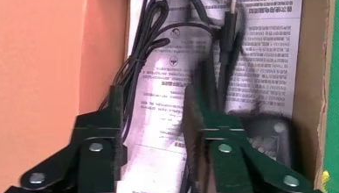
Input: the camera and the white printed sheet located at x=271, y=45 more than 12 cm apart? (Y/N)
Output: Y.
